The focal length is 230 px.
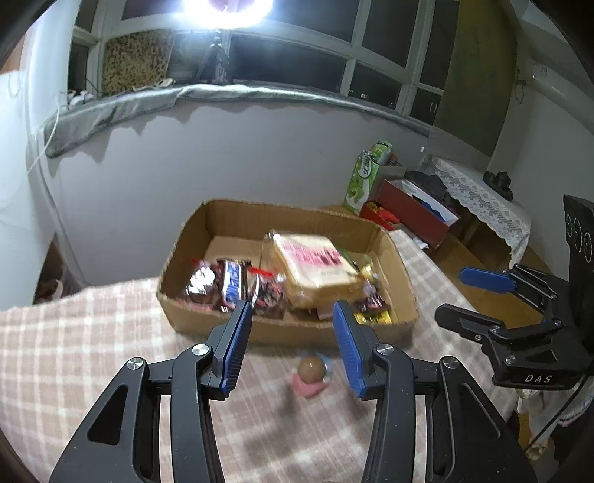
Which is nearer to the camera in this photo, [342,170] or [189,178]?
[189,178]

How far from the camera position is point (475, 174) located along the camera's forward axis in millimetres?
1027

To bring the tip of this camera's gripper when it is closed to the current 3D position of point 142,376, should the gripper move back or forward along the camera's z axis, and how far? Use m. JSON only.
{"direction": "back", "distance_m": 0.074}

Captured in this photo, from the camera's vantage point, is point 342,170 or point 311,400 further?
point 342,170

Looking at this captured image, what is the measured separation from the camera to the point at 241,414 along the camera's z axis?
0.162 metres

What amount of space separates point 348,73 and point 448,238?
1290mm

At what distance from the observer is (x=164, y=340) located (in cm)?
19.8

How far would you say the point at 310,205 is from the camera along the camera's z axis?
881 mm

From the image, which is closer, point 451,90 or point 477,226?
point 451,90

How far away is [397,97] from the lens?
156.9 centimetres

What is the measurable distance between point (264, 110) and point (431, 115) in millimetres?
2061

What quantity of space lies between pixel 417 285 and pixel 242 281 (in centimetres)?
26.9

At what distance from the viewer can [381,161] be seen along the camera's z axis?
77.6 cm

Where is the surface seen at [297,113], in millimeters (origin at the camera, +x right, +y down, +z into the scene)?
(14, -398, 602)

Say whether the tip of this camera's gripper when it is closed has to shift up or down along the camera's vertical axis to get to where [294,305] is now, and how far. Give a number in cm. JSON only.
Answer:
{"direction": "down", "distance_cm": 2.3}

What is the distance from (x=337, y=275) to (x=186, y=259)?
0.168 m

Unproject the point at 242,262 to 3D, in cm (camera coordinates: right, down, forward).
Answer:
(-5.5, 1.7, 24.6)

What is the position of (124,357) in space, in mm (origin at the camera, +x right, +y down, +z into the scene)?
(-175, 115, 169)

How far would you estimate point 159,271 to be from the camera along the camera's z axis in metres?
0.713

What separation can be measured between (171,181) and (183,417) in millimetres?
638

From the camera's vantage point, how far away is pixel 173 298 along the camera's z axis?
0.653ft

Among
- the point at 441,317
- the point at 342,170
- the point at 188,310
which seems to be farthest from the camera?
the point at 342,170

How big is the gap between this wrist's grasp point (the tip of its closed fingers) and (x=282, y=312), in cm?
11.2

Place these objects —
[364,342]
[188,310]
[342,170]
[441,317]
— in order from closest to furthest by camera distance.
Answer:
[364,342], [441,317], [188,310], [342,170]

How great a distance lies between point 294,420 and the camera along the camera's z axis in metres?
0.165

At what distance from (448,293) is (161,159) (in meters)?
0.708

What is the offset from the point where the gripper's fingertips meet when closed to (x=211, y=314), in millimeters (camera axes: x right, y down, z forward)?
(-65, 19, 38)
